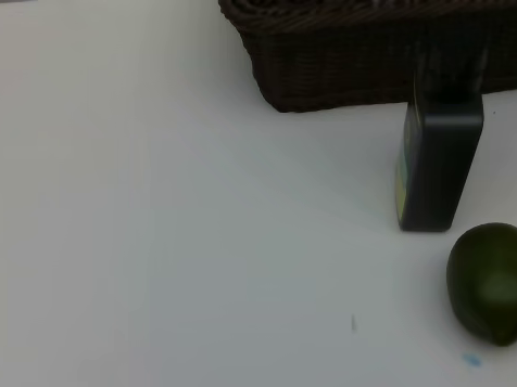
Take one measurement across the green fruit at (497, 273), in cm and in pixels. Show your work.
Real span ≈ 7.3 cm
Edge pixels: (485, 224), (514, 341)
Span in pixels = √((514 - 485)² + (341 - 224)²) = 121 px
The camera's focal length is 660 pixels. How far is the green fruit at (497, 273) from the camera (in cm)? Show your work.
Depth = focal length · real span / span in pixels = 660 · 7.3 / 121 = 39.8 cm
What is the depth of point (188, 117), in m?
0.519
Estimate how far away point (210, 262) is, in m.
0.439
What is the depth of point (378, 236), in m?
0.446
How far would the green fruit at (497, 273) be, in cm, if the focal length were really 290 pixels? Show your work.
Depth = focal length · real span / span in pixels = 290 · 7.3 / 121 = 17.5 cm
